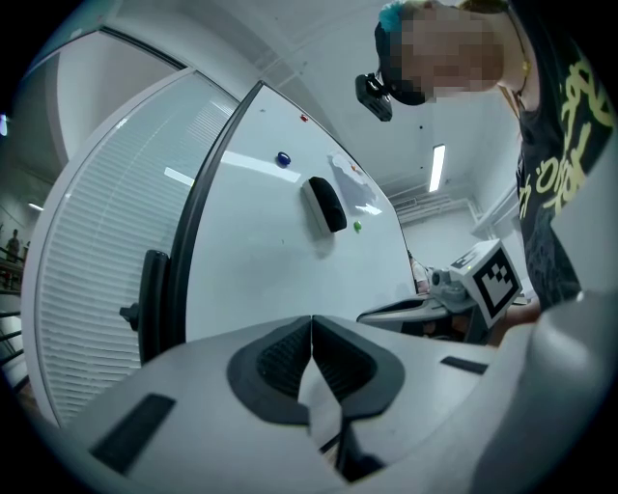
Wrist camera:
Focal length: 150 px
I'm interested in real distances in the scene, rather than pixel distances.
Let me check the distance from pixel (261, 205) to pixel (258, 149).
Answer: 116 mm
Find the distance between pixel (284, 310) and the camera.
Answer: 171 mm
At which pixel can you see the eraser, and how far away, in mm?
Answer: (325, 205), 257 mm
